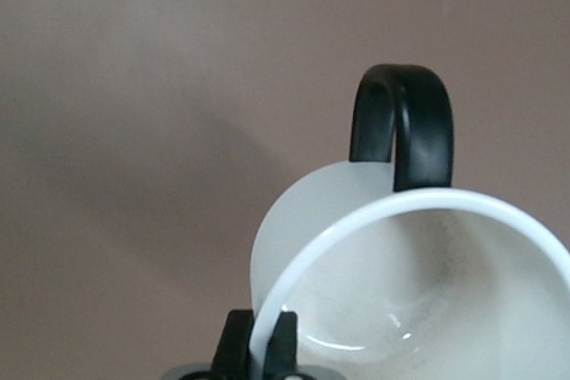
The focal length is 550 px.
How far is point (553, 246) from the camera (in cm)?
14.0
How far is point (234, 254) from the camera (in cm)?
38.7
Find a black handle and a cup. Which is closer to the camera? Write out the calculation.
Black handle: pixel (401, 105), depth ≈ 14.0 cm
Cup: pixel (427, 287), depth ≈ 20.4 cm
Comparison: 14.0 < 20.4
Answer: black handle
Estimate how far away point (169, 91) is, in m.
0.40
